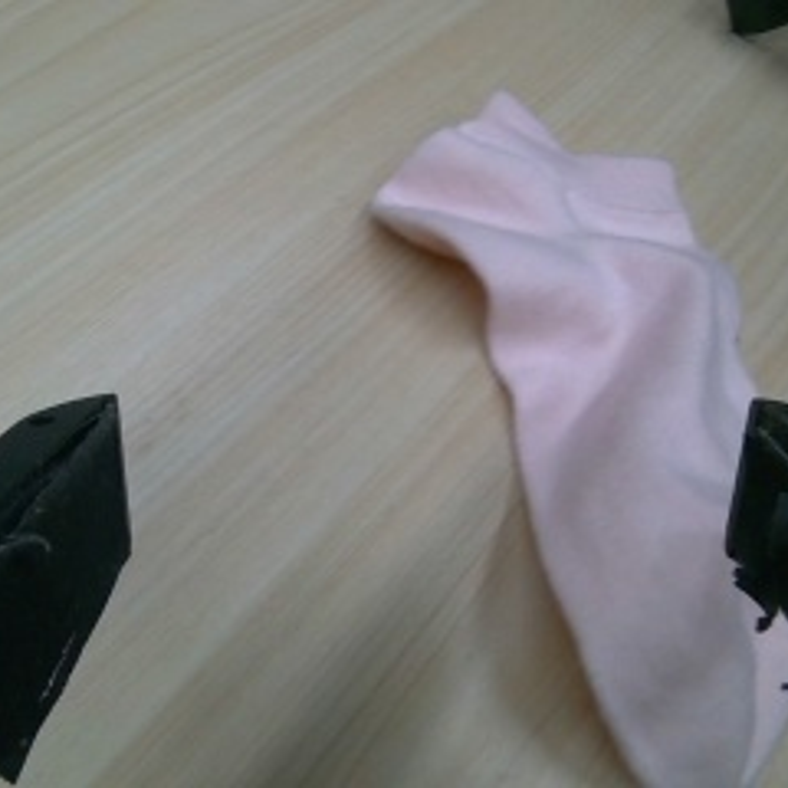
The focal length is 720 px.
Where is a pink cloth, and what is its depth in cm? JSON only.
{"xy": [612, 300], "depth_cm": 17.8}
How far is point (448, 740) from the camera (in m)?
0.13
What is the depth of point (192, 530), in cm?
14.4
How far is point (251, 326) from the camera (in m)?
0.17
